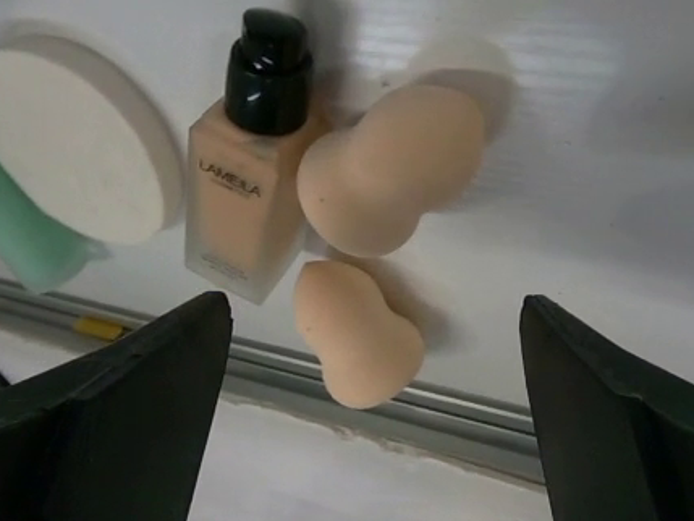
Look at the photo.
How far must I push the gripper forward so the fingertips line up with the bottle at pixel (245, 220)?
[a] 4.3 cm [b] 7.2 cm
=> [a] 4.3 cm
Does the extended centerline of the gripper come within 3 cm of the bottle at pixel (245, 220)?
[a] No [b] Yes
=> [a] No
